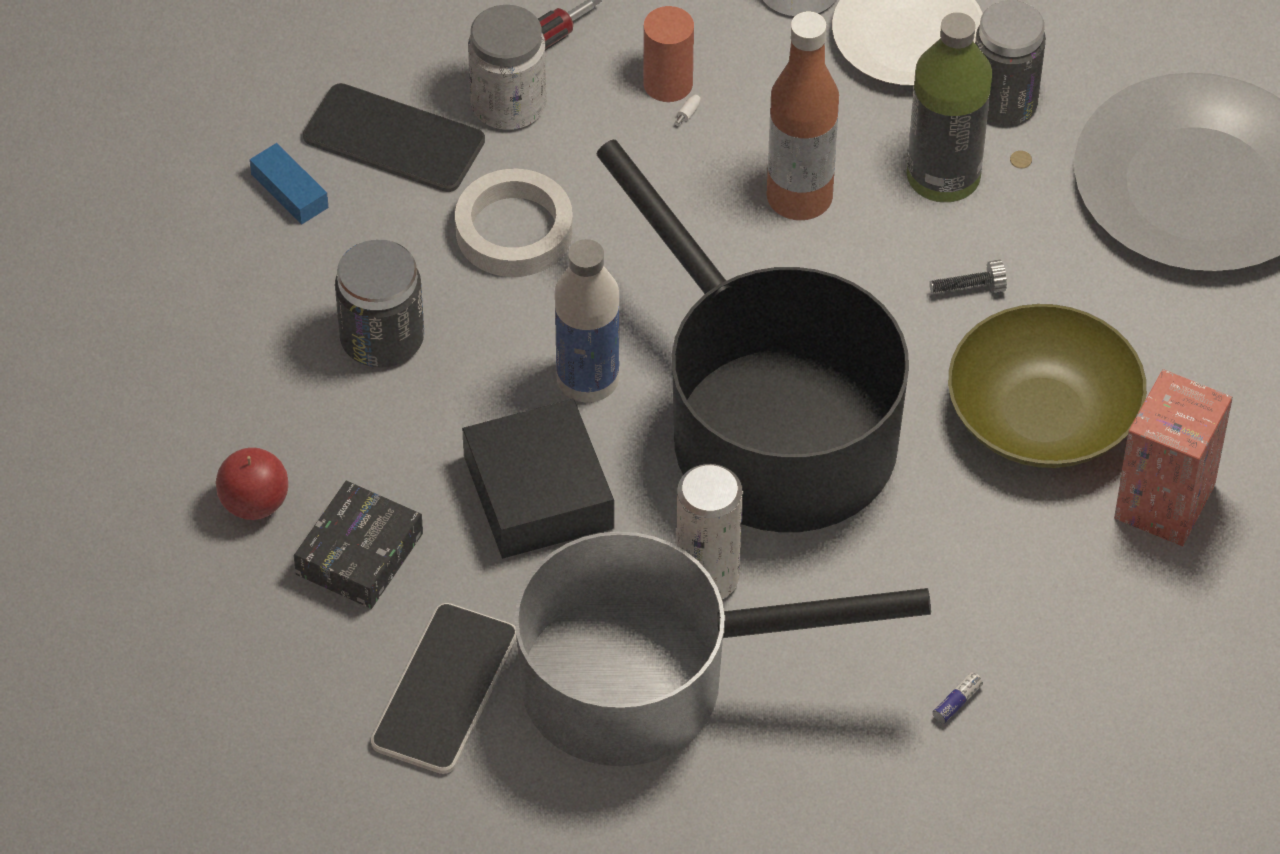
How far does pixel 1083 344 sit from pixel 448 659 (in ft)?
2.072

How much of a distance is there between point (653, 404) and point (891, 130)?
378 millimetres

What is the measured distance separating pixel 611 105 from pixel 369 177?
0.235 metres

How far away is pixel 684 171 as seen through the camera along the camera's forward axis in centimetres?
375.3

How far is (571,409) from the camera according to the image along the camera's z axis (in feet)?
11.627

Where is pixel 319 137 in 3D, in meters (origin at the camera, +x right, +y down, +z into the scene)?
(-0.291, -0.263, 3.764)

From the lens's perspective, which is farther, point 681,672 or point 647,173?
point 647,173

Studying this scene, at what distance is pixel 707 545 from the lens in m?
3.406

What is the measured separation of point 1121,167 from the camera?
374.8 centimetres

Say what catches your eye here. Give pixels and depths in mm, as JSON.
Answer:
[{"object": "bowl", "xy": [1046, 385], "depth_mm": 3608}, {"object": "jar", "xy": [379, 303], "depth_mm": 3547}]

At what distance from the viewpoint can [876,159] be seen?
3.761 metres

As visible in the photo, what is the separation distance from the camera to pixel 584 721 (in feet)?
10.945

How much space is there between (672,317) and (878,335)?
0.206 meters

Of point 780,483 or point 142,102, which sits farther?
point 142,102

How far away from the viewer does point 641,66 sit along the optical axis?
12.551 feet

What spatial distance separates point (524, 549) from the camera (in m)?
3.504

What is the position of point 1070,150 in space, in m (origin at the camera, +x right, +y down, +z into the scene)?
(0.391, -0.251, 3.768)
